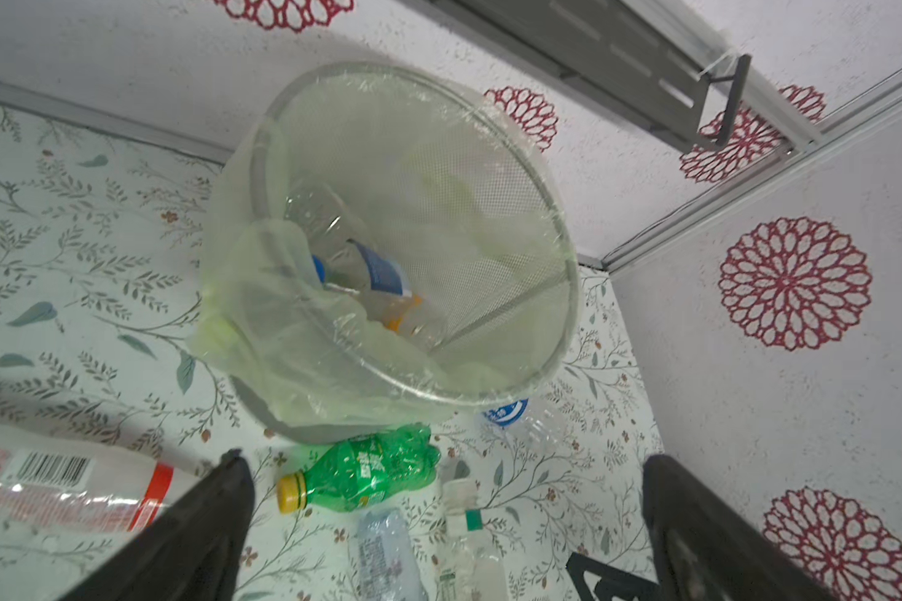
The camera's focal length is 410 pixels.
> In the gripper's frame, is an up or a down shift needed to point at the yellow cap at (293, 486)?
down
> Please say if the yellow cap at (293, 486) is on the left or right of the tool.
left
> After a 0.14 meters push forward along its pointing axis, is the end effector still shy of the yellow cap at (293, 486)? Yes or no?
yes
